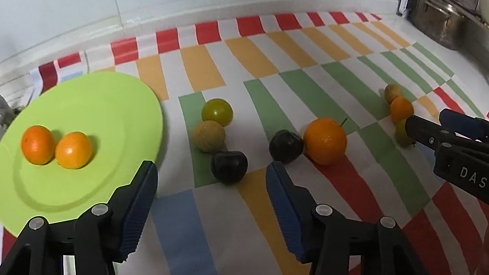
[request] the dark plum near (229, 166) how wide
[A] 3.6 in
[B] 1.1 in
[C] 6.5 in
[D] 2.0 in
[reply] B
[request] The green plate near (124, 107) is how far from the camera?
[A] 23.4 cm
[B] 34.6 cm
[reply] A
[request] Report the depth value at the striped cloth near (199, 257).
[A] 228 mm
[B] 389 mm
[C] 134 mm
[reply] C
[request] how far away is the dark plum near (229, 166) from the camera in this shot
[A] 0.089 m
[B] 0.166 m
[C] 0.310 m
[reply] B
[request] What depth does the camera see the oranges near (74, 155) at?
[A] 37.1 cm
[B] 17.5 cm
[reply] B
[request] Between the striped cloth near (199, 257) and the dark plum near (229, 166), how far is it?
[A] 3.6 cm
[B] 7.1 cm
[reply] B
